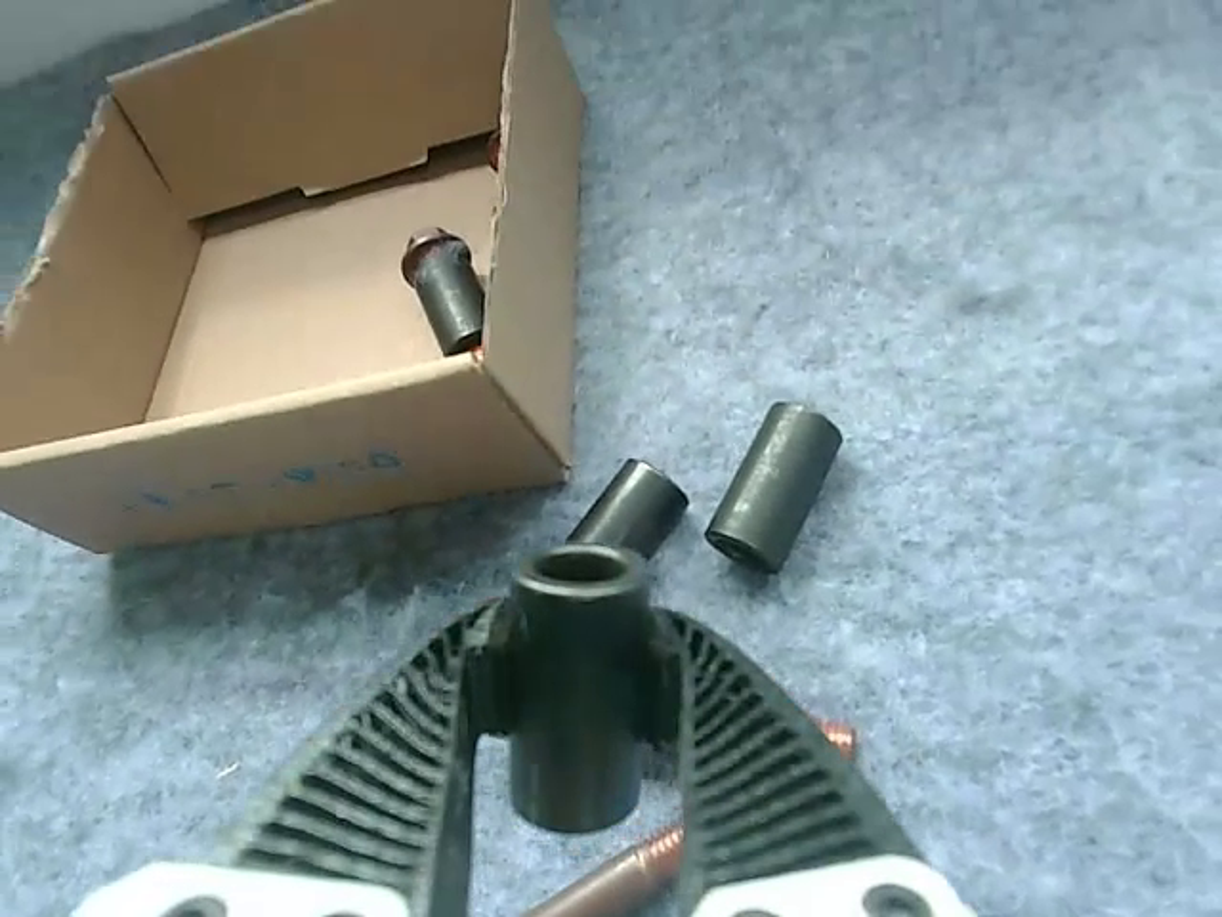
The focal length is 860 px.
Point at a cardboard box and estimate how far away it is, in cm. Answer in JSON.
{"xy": [222, 363], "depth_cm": 28.3}
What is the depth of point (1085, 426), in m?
0.18
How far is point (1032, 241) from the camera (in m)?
0.21
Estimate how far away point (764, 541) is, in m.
0.18
